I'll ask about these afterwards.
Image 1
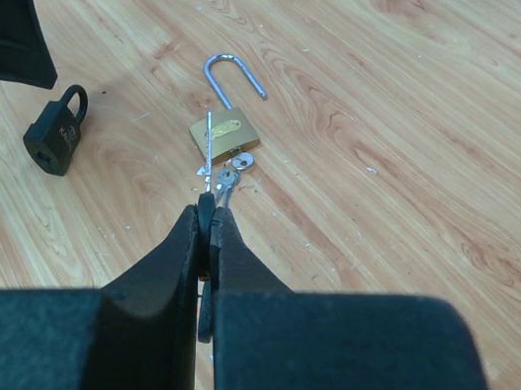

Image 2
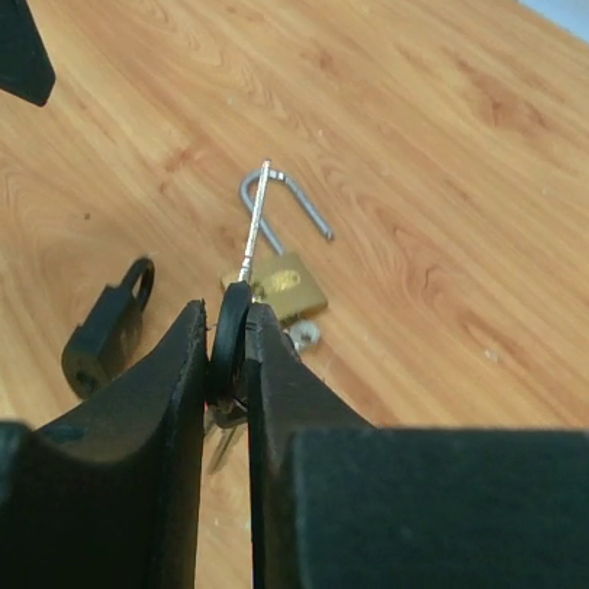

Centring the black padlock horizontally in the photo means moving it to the right.
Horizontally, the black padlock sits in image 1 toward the left.
